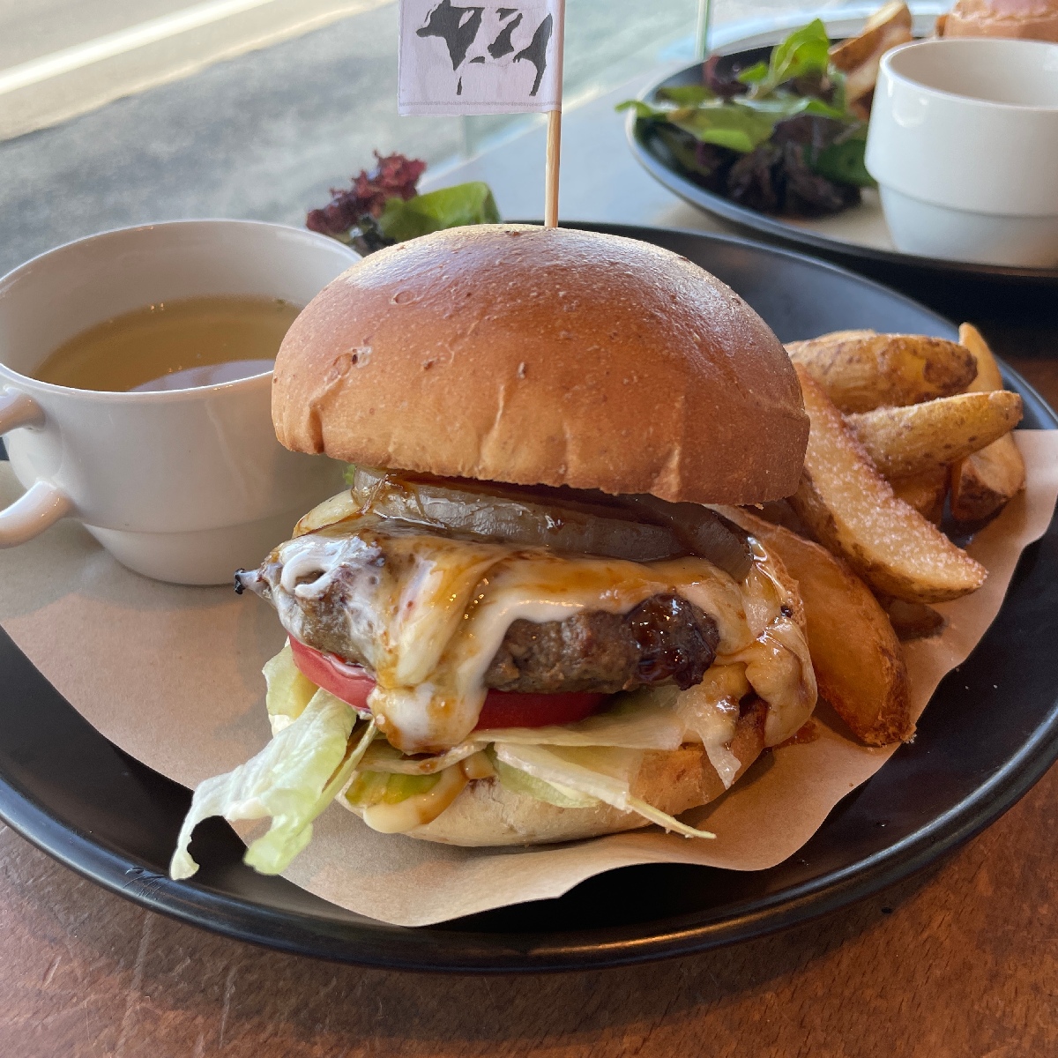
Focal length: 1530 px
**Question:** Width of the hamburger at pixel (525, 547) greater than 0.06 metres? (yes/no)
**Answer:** Yes

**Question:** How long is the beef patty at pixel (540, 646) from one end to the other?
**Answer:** 0.092 metres

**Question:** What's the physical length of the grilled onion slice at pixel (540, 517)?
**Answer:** 0.088 metres

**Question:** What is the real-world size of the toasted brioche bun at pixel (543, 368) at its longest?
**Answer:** 0.098 metres

